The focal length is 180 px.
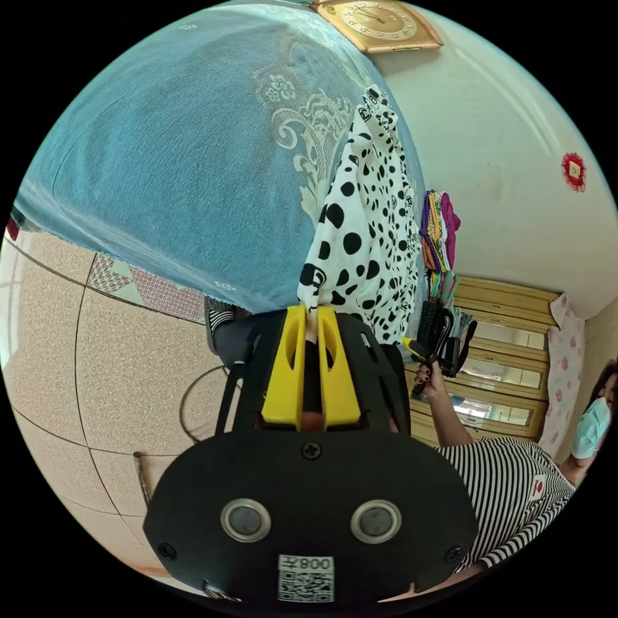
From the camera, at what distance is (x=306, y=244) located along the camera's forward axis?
6.40 inches

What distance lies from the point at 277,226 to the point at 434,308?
1253 mm

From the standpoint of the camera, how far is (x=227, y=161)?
0.090 meters

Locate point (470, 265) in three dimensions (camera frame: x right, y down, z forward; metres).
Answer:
(1.589, -0.489, 1.350)

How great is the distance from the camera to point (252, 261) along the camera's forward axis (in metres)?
0.137

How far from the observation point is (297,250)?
157mm

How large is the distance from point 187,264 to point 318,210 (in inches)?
5.36

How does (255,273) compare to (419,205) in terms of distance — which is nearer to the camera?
(255,273)

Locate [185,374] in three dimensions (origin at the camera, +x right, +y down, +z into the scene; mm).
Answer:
(-489, 234, 574)

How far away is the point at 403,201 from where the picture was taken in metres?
0.387

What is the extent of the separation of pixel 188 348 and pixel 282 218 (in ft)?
2.134

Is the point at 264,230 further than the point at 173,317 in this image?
No

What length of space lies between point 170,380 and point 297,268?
697mm

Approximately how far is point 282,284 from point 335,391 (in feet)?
0.400

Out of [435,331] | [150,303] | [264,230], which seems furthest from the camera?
[435,331]

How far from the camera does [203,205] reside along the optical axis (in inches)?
3.64

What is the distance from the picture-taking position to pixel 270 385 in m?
0.072

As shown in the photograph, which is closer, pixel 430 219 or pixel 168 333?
pixel 168 333

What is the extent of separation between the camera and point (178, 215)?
0.086 meters

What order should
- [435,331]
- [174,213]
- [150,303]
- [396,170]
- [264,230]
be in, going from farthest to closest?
1. [435,331]
2. [150,303]
3. [396,170]
4. [264,230]
5. [174,213]

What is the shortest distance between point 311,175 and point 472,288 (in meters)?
2.142

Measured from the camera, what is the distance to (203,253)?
0.112 meters

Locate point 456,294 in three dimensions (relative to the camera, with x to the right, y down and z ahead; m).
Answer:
(1.529, -0.209, 1.533)
